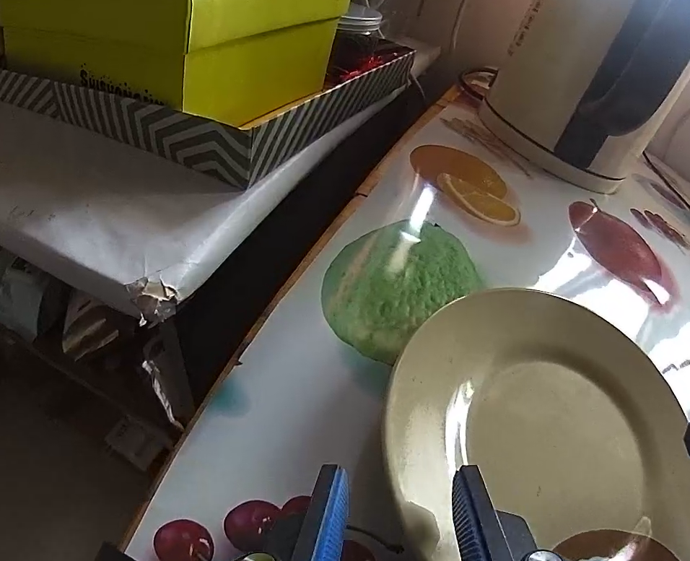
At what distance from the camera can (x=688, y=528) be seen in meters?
0.12

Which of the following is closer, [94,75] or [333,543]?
[333,543]

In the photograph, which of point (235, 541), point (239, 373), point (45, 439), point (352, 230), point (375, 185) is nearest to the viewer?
point (235, 541)

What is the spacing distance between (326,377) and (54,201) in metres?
0.18

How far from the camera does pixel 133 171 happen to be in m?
0.23

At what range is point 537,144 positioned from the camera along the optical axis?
30.7 cm

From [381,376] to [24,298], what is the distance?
452 mm

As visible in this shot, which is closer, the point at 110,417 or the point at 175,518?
the point at 175,518

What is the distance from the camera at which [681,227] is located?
0.34m

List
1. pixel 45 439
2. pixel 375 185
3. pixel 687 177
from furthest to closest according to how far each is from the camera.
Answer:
pixel 45 439
pixel 687 177
pixel 375 185

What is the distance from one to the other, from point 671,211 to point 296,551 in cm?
45.3

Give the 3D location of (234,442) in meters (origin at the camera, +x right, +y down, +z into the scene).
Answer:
(-0.038, 0.052, 0.137)

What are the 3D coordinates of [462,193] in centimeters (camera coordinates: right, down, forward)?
(6.8, -5.4, 25.6)

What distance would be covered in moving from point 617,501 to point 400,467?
0.09 metres

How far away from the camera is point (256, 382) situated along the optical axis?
0.15 metres

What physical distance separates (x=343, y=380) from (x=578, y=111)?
25.8cm

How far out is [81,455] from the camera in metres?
0.62

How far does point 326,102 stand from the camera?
0.25m

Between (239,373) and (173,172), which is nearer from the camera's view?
(239,373)

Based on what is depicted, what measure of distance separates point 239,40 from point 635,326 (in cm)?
27.2

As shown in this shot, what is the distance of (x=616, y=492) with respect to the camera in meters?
0.13

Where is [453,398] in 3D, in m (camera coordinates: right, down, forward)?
(0.038, 0.041, 0.147)

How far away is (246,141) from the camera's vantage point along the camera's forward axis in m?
0.20
